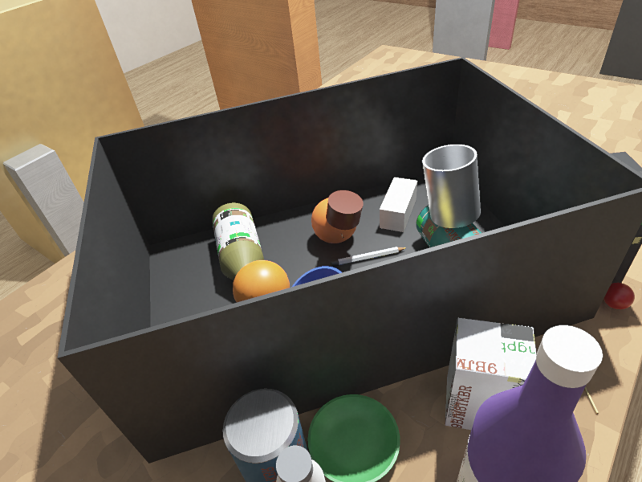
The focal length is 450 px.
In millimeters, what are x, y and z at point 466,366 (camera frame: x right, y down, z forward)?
(144, 124, 448)

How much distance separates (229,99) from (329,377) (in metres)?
1.59

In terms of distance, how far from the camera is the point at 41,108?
1.56 meters

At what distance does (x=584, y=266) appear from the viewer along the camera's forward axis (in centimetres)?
52.7

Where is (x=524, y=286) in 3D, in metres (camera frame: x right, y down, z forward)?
(0.232, 0.052, 0.517)

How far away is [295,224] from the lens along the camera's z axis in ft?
2.69

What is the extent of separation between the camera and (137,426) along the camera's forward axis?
1.562 ft

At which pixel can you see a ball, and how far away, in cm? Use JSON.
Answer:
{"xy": [619, 296], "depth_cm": 60.2}

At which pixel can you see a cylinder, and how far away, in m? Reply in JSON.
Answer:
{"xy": [343, 210], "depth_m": 0.669}

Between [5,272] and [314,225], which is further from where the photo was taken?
[5,272]

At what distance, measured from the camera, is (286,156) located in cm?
77.8

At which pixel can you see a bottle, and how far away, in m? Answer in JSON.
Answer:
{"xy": [235, 238], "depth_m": 0.700}

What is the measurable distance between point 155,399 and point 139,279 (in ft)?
0.89

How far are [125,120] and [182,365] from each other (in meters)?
1.66

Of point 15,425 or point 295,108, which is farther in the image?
point 295,108

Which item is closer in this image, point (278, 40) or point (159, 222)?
point (159, 222)

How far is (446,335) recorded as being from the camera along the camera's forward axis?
21.15 inches

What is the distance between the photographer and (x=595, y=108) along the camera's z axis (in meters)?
1.02

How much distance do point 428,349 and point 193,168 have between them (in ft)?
1.52

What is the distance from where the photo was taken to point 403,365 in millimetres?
552
